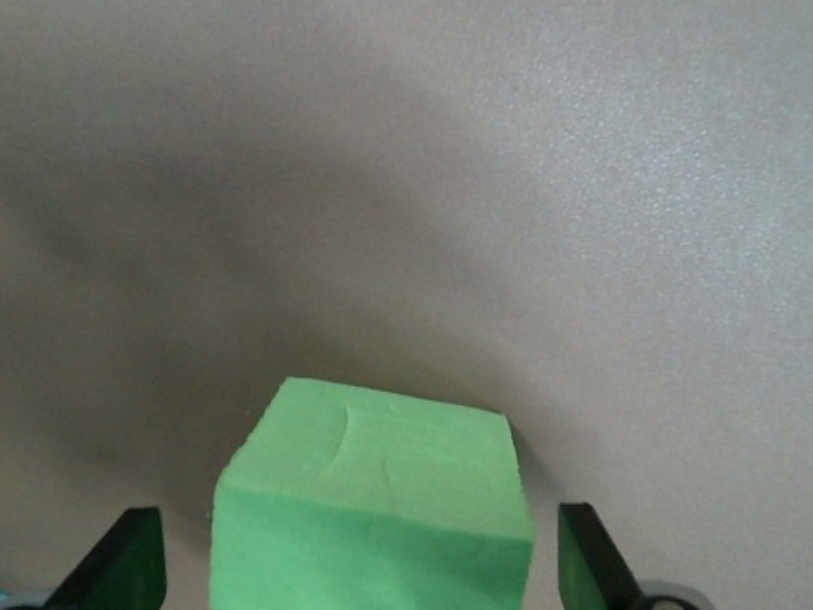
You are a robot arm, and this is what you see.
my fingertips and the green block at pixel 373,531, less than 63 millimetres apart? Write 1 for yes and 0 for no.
1
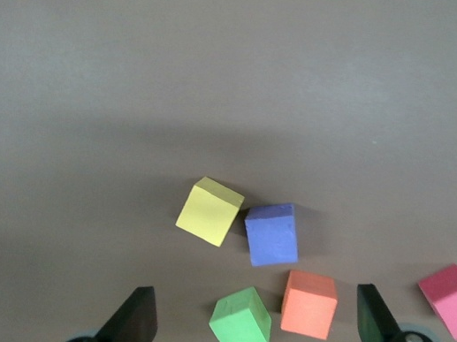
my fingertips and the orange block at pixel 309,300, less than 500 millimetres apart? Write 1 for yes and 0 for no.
1
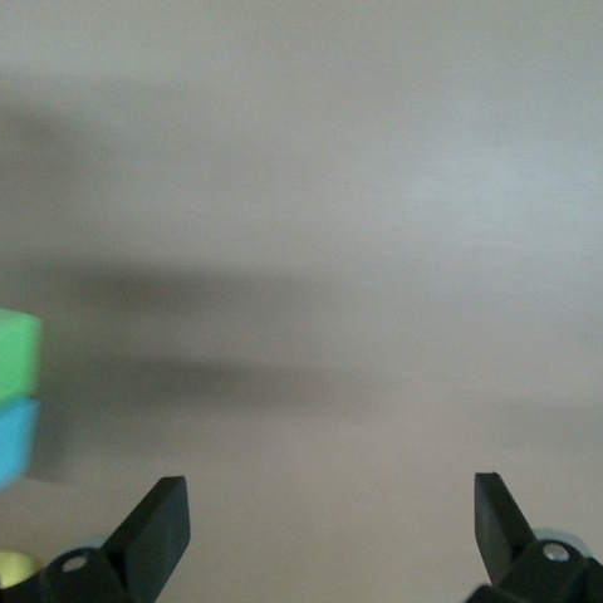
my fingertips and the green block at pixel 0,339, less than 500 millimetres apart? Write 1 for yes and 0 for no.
1
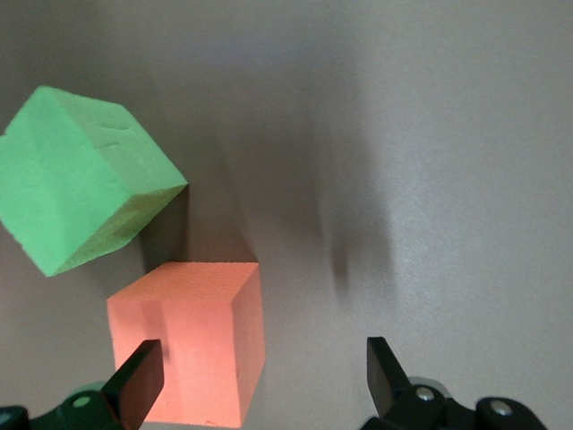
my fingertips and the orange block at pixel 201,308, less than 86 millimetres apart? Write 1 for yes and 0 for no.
1
